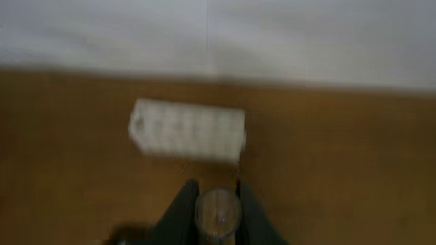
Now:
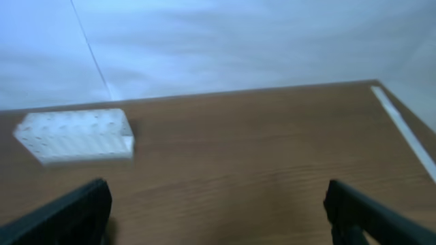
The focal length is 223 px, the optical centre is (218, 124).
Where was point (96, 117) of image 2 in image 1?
[215, 117]
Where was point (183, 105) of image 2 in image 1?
[289, 97]
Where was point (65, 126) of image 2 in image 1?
[180, 125]
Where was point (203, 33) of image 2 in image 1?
[358, 20]
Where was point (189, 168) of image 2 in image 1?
[300, 185]
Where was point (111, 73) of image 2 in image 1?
[220, 51]
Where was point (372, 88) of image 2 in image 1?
out of view
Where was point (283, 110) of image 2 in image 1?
[412, 125]
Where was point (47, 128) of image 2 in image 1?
[161, 125]
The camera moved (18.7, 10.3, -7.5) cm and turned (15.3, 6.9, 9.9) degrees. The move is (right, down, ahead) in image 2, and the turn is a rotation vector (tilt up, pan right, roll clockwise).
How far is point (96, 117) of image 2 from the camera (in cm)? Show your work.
Match in image 1: (215, 117)
Lens distortion: small
With the camera's turn undone = (215, 117) rotated by (-15.3, -6.9, -9.9) degrees = (192, 181)
Parallax in x = 192 - 96 = 96 px
Pixels from centre = 192 - 218 = -26 px
Depth = (focal length * move right - pixels from centre * move ahead) / parallax = (223 * 18.7 - (-26) * (-7.5)) / 96 = (4170.1 - 195) / 96 = 3975.1 / 96 = 41.4 cm
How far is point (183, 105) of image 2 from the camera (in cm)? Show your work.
Match in image 1: (289, 97)
Lens distortion: small
With the camera's turn undone = (289, 97) rotated by (-15.3, -6.9, -9.9) degrees = (260, 147)
Parallax in x = 260 - 183 = 77 px
Pixels from centre = 260 - 218 = 42 px
Depth = (focal length * move right - pixels from centre * move ahead) / parallax = (223 * 18.7 - 42 * (-7.5)) / 77 = (4170.1 - (-315)) / 77 = 4485.1 / 77 = 58.2 cm
